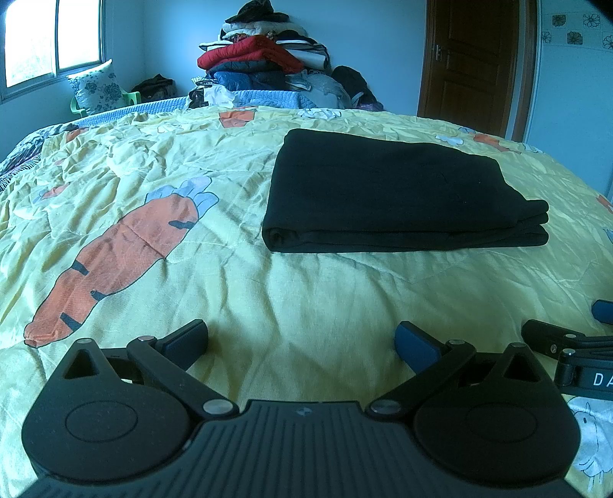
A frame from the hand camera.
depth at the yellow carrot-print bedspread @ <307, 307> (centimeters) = 16.1
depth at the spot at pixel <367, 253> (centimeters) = 20.0
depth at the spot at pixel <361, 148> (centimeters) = 30.5
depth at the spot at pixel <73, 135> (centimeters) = 56.7
